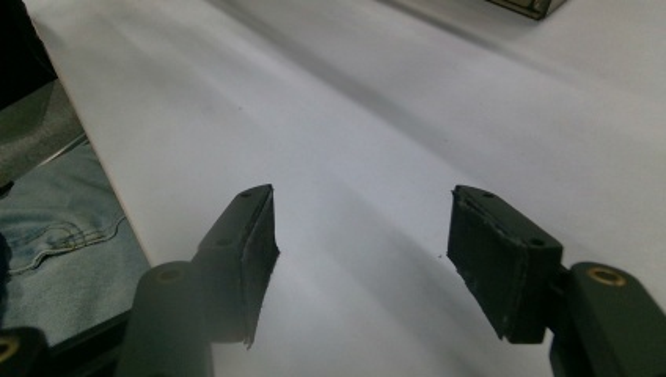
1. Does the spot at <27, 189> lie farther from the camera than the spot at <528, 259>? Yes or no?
Yes.
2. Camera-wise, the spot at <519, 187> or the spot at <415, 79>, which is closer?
spot at <519, 187>
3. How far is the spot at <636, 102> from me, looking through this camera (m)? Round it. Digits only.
0.15
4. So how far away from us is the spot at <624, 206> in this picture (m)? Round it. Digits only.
0.13
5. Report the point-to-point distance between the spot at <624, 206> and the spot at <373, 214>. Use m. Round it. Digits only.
0.09
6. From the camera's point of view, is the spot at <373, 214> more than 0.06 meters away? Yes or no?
Yes.
